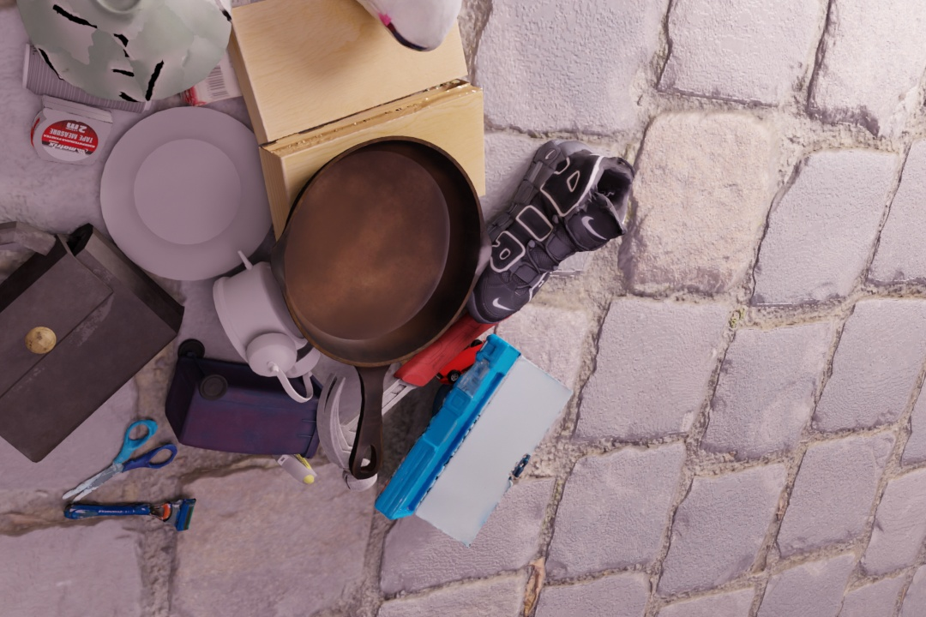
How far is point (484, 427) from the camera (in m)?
0.917
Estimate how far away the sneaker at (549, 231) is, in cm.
89.1
